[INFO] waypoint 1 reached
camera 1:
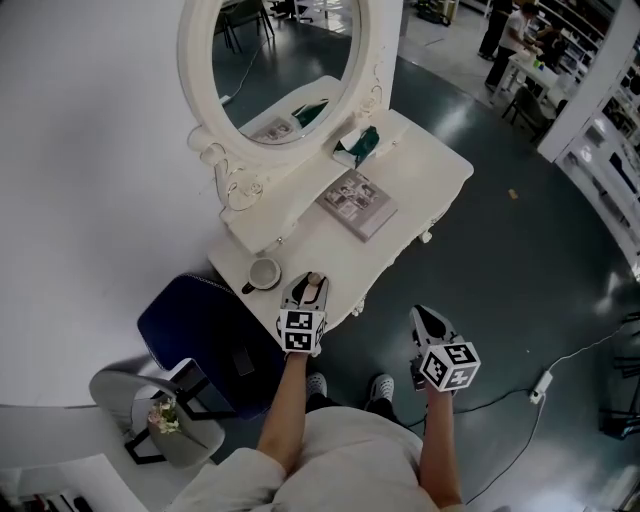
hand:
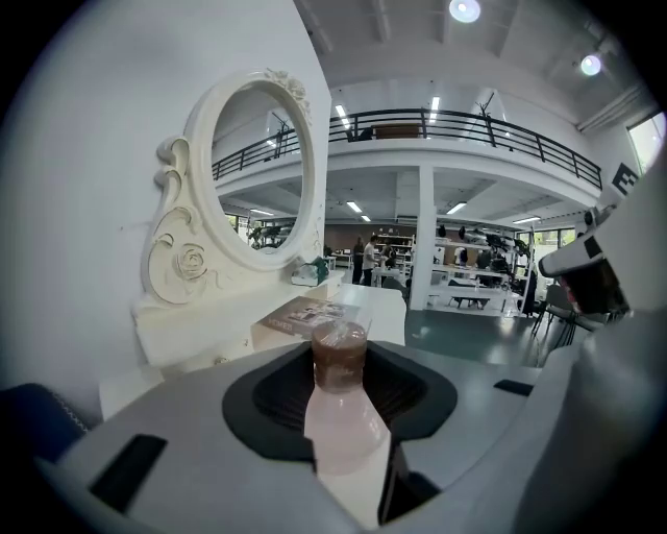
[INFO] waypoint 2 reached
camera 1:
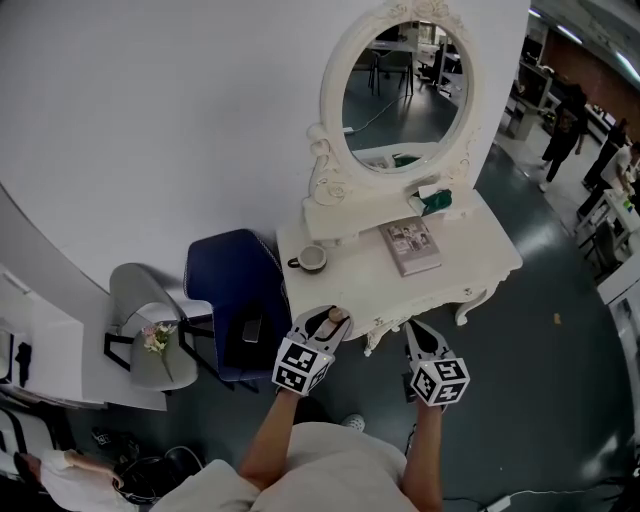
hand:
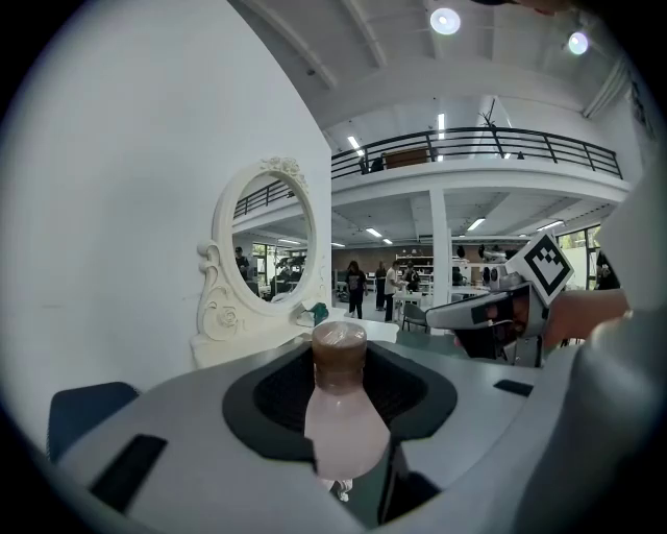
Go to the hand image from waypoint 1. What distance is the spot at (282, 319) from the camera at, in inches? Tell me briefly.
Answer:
I'd estimate 14.5 inches.
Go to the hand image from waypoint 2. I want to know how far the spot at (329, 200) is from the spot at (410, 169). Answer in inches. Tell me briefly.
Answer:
Estimated: 79.9 inches.
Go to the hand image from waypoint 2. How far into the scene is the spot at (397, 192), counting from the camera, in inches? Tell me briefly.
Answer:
Its depth is about 92.9 inches.
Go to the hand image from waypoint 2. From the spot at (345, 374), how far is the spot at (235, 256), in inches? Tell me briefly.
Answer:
~20.8 inches
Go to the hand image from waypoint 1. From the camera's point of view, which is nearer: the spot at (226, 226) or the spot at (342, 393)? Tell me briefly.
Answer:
That would be the spot at (342, 393).
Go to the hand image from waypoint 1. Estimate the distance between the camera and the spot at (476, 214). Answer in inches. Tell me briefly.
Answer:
The camera is 134.3 inches from the spot at (476, 214).
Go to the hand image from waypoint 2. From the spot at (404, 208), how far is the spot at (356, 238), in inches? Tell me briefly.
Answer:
roughly 80.5 inches
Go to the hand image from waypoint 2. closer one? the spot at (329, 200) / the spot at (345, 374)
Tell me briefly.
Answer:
The spot at (345, 374).
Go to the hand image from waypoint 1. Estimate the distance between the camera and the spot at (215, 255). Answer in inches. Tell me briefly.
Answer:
Close to 11.2 inches.
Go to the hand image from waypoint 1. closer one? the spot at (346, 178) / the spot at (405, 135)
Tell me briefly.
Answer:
The spot at (405, 135) is nearer the lens.
